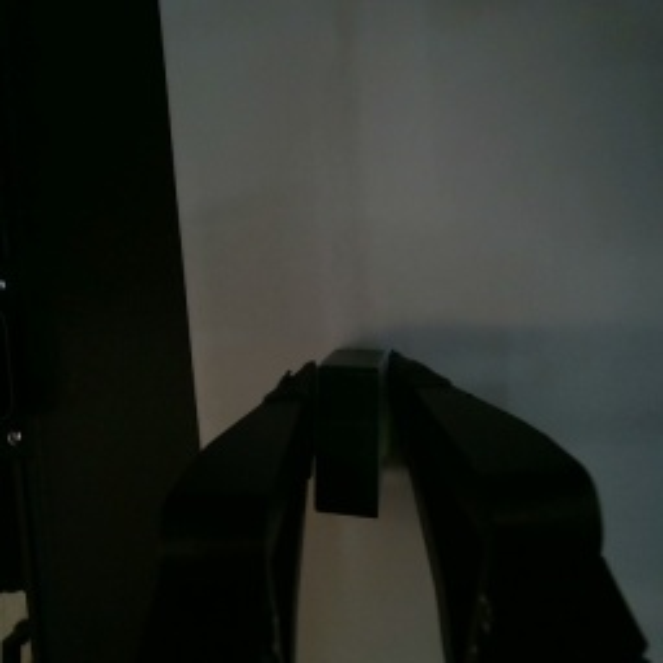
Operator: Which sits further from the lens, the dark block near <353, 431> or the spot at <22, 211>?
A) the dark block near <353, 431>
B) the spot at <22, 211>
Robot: B
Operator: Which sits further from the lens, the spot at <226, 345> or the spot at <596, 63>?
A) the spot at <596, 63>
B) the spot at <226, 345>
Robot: B
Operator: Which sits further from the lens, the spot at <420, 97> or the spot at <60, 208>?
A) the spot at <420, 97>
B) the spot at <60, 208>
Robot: B
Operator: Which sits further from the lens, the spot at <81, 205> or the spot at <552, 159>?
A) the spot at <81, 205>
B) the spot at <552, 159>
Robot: A
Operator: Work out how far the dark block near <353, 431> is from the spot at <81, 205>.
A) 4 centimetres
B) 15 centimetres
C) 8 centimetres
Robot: B
